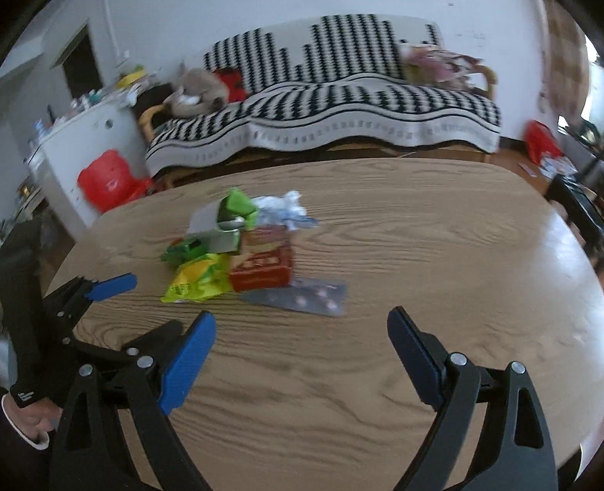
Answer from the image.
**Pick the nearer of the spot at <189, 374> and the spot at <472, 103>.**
The spot at <189, 374>.

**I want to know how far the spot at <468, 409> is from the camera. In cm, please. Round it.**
4 cm.

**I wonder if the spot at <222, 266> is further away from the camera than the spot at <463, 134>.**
No.

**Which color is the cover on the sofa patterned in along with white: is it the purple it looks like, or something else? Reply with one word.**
Black

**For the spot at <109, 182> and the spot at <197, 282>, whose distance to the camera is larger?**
The spot at <109, 182>.

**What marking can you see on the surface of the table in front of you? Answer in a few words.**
Wavy wood grain

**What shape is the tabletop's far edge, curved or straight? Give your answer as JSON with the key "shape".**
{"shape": "curved"}

